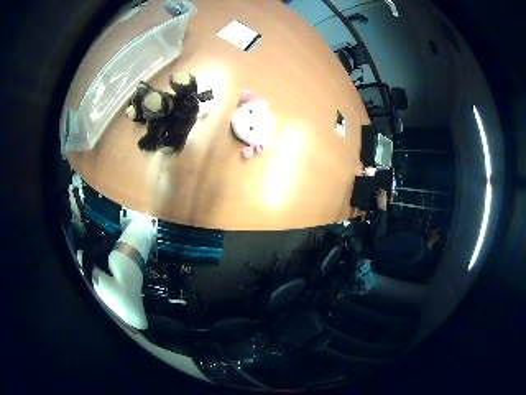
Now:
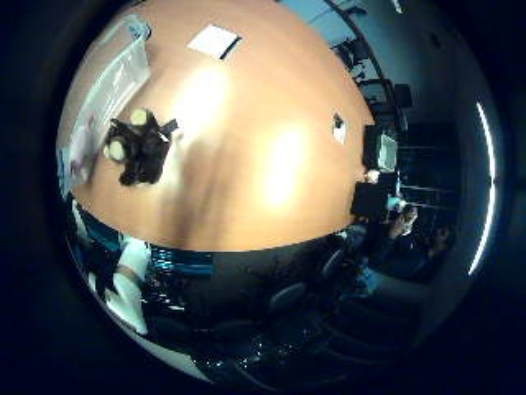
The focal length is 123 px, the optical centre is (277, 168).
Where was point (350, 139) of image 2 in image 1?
[350, 135]
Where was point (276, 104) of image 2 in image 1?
[289, 96]
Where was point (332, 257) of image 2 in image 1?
[331, 253]
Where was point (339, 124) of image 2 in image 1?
[340, 121]
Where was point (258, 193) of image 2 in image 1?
[271, 174]
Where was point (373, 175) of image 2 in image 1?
[371, 171]
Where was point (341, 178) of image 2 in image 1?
[341, 170]
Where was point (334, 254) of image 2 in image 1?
[332, 249]
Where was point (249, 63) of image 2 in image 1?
[266, 58]
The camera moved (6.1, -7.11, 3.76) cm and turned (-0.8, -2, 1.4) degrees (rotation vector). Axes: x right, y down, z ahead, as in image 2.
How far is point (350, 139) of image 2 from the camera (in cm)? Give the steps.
Match in image 1: (350, 135)
Lens distortion: too large to triangulate
Estimated depth ≈ 82.7 cm
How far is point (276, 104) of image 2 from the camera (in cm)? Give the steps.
Match in image 1: (289, 96)
Lens distortion: too large to triangulate
Estimated depth ≈ 43.8 cm
